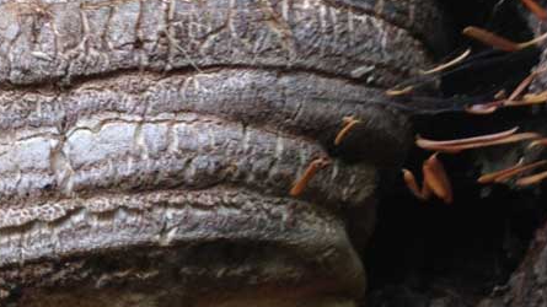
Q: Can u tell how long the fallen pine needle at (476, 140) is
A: 2.4 cm
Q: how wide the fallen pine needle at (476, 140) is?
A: 0.2 cm
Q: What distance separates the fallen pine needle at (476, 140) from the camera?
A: 27.6 cm
